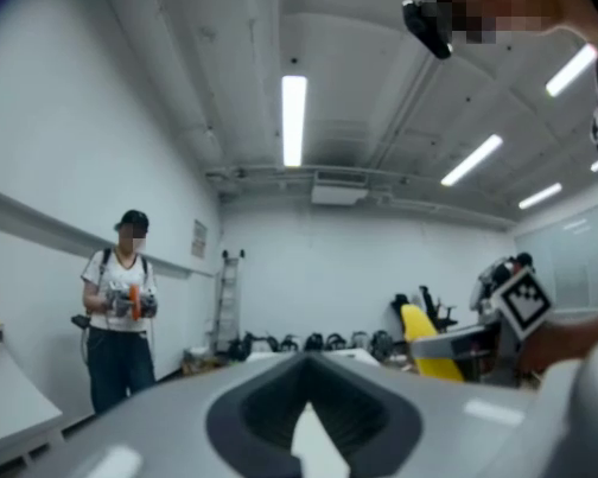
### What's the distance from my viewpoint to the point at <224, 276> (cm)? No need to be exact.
About 299 cm from the camera.

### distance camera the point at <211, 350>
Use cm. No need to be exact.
I'd say 245 cm.

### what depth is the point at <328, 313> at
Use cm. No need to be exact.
292 cm.

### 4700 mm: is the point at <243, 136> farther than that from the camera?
no

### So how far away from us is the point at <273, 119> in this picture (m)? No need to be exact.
2.19 m.

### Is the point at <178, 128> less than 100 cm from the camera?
no

